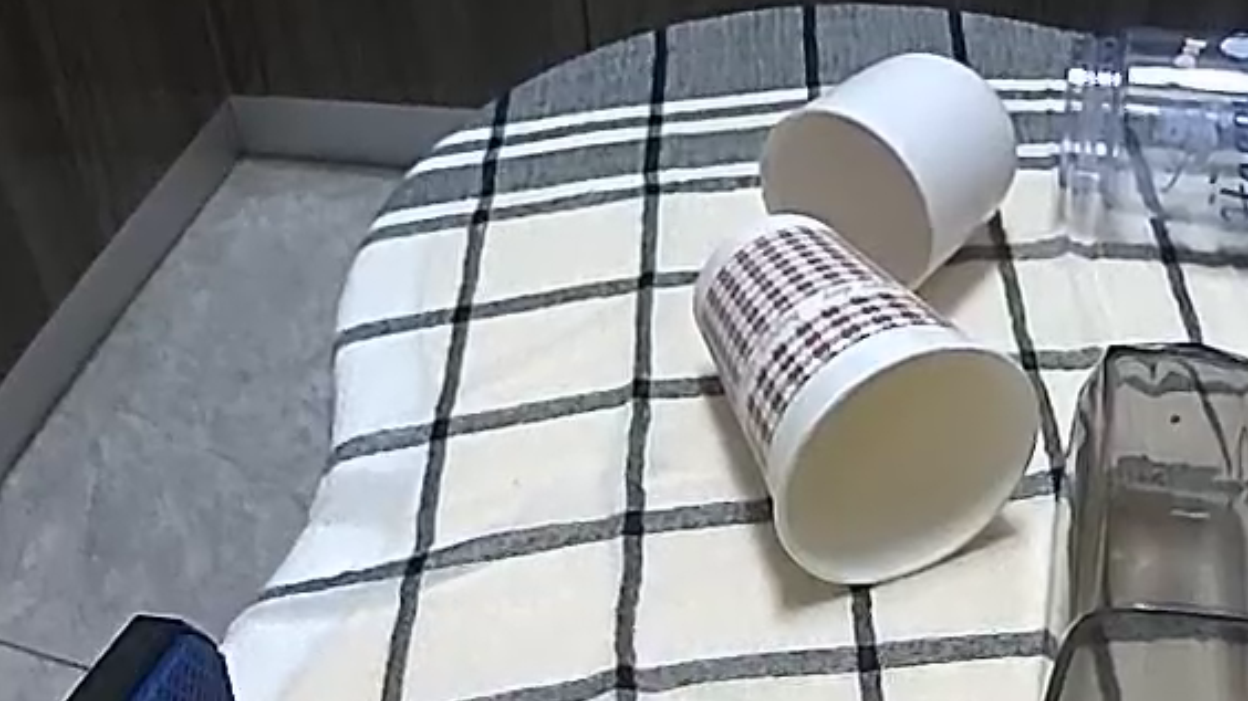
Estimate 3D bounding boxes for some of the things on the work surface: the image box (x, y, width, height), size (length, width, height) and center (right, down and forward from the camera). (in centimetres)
1. white cup: [695, 217, 343, 367]; [8.5, 7.2, 6.8]; [6.3, 1.0, 36.4] cm

